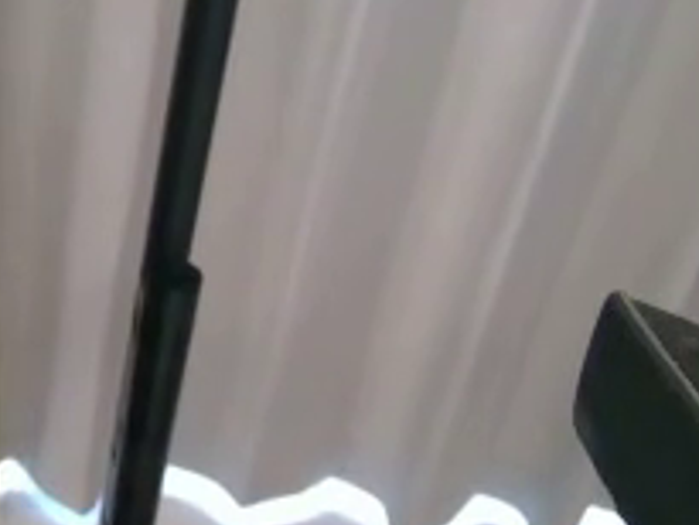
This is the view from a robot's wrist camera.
is the point at 257,226 nearer to camera compared to the point at 543,403
Return a boolean. True
what is distance of the point at 56,346 to the camera
Measure in m. 1.23 m.
What distance is the point at 448,363 from the camera at? Measure in m. 1.42 m.
The point at 666,151 is how far from the camera? Measure in m. 1.33 m.
Along the viewing direction, how far away is the point at 485,417? Measure in m. 1.49 m.
So how far away from us is the point at 516,322 in this picture? Measure in m. 1.41 m.
